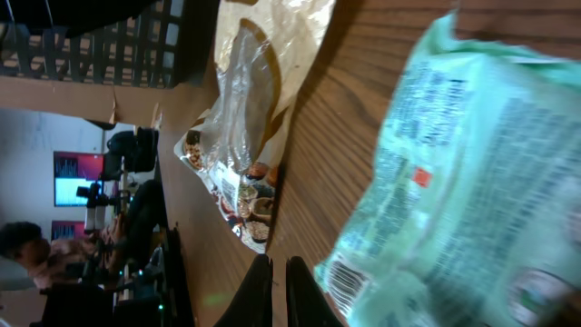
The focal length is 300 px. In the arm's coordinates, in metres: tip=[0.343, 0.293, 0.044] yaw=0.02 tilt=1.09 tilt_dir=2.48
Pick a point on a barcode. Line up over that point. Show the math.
Barcode: at (348, 282)
Going straight down, the gripper lands at: (352, 262)
Offset right in the image ≈ -0.005 m
Offset up in the image ≈ -0.008 m
Image right, in the arm's axes = (cos(yaw), sin(yaw)) = (cos(0.02), sin(0.02)) = (1.000, 0.020)
Image up, in the arm's axes = (-sin(yaw), cos(yaw)) = (-0.020, 1.000)
Move = offset right · image right + offset up · image up = -0.005 · (1.000, 0.020) + (-0.008) · (-0.020, 1.000) = (-0.005, -0.008) m
Goal = tip + move = (0.343, 0.293) + (-0.005, -0.008) = (0.338, 0.285) m
Length of the move = √((-0.005)² + (-0.008)²) = 0.009 m
Lined up before moving (within 0.02 m)? 0.009 < 0.02, so yes
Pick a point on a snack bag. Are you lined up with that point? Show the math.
Snack bag: at (457, 253)
Going straight down, the gripper lands at: (352, 262)
Offset right in the image ≈ 0.039 m
Offset up in the image ≈ 0.007 m
Image right, in the arm's axes = (cos(yaw), sin(yaw)) = (cos(0.02), sin(0.02)) = (1.000, 0.020)
Image up, in the arm's axes = (-sin(yaw), cos(yaw)) = (-0.020, 1.000)
Move = offset right · image right + offset up · image up = 0.039 · (1.000, 0.020) + 0.007 · (-0.020, 1.000) = (0.039, 0.008) m
Goal = tip + move = (0.343, 0.293) + (0.039, 0.008) = (0.382, 0.301) m
Length of the move = √(0.039² + 0.008²) = 0.040 m
Lined up (within 0.02 m)? 0.040 ≥ 0.02, so no
